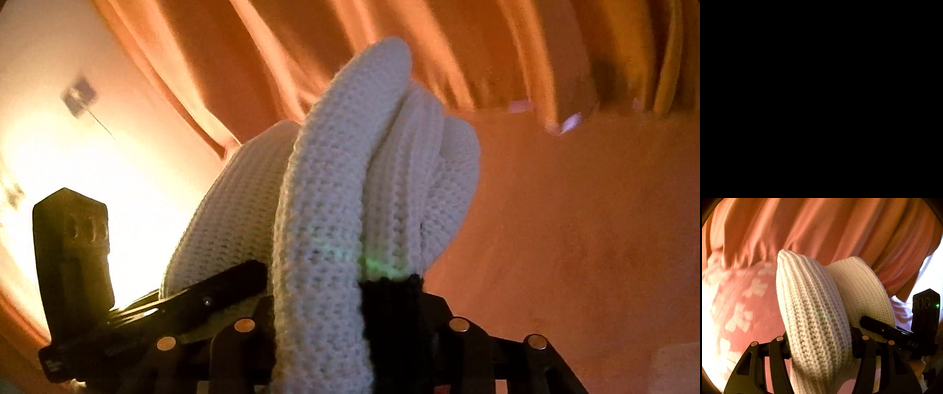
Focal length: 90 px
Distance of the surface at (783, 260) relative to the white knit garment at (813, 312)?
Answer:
about 8.3 centimetres
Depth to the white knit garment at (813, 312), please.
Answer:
about 7.4 centimetres
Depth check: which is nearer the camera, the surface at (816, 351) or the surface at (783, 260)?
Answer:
the surface at (816, 351)
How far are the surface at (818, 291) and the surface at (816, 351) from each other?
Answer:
about 5.2 centimetres
